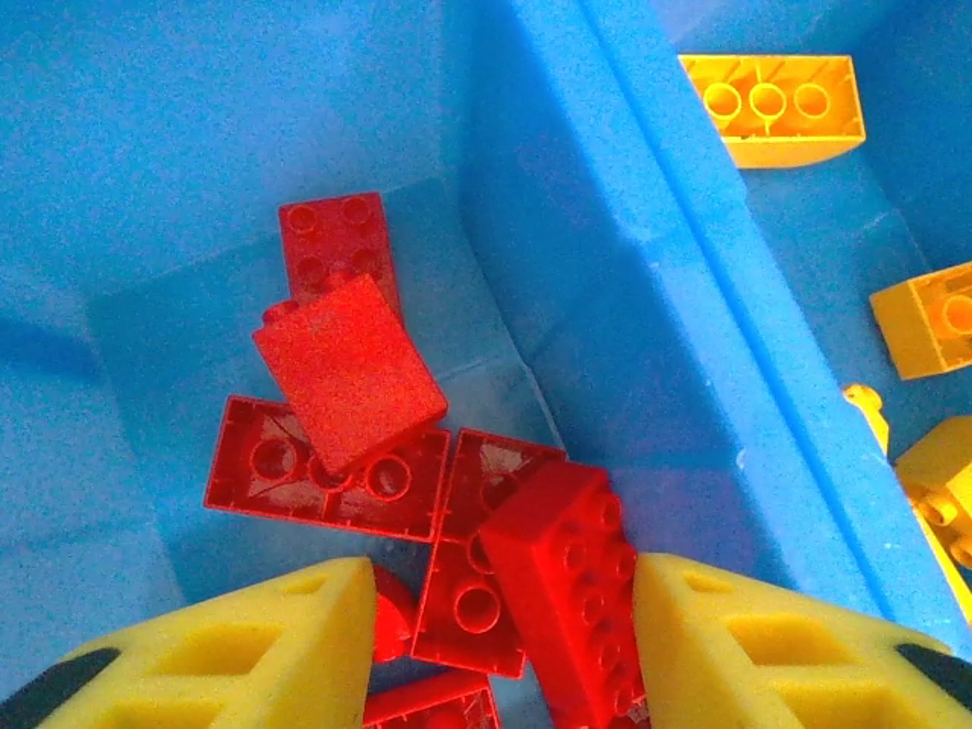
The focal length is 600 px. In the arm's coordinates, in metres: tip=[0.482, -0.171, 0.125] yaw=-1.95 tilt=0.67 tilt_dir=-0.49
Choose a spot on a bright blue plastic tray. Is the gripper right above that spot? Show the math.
Bright blue plastic tray: pixel (602, 302)
Spot straight below the gripper: (482, 555)
Offset right in the picture ≈ 0.020 m
Offset up in the picture ≈ 0.051 m
Picture right, in the arm's axes = (cos(yaw), sin(yaw)) = (cos(-1.95), sin(-1.95)) = (-0.370, -0.929)
Picture up, in the arm's axes = (-sin(yaw), cos(yaw)) = (0.929, -0.370)
Move = offset right · picture right + offset up · picture up = 0.020 · (-0.370, -0.929) + 0.051 · (0.929, -0.370) = (0.040, -0.037) m
New position = tip + move = (0.482, -0.171) + (0.040, -0.037) = (0.522, -0.208) m
Distance to move = √(0.040² + (-0.037)²) = 0.054 m
Lined up (within 0.02 m)? 0.054 ≥ 0.02, so no
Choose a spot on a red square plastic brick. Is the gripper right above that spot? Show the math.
Red square plastic brick: pixel (359, 388)
Spot straight below the gripper: (482, 555)
Offset right in the picture ≈ -0.030 m
Offset up in the picture ≈ 0.040 m
Picture right, in the arm's axes = (cos(yaw), sin(yaw)) = (cos(-1.95), sin(-1.95)) = (-0.370, -0.929)
Picture up, in the arm's axes = (-sin(yaw), cos(yaw)) = (0.929, -0.370)
Move = offset right · picture right + offset up · picture up = -0.030 · (-0.370, -0.929) + 0.040 · (0.929, -0.370) = (0.048, 0.013) m
New position = tip + move = (0.482, -0.171) + (0.048, 0.013) = (0.530, -0.158) m
Distance to move = √(0.048² + 0.013²) = 0.050 m
Lined up (within 0.02 m)? 0.050 ≥ 0.02, so no
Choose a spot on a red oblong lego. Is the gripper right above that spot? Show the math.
Red oblong lego: pixel (562, 555)
Spot straight below the gripper: (482, 555)
Offset right in the picture ≈ 0.018 m
Offset up in the picture ≈ 0.002 m
Picture right, in the arm's axes = (cos(yaw), sin(yaw)) = (cos(-1.95), sin(-1.95)) = (-0.370, -0.929)
Picture up, in the arm's axes = (-sin(yaw), cos(yaw)) = (0.929, -0.370)
Move = offset right · picture right + offset up · picture up = 0.018 · (-0.370, -0.929) + 0.002 · (0.929, -0.370) = (-0.005, -0.017) m
New position = tip + move = (0.482, -0.171) + (-0.005, -0.017) = (0.477, -0.188) m
Distance to move = √((-0.005)² + (-0.017)²) = 0.018 m
Lined up (within 0.02 m)? 0.018 < 0.02, so yes
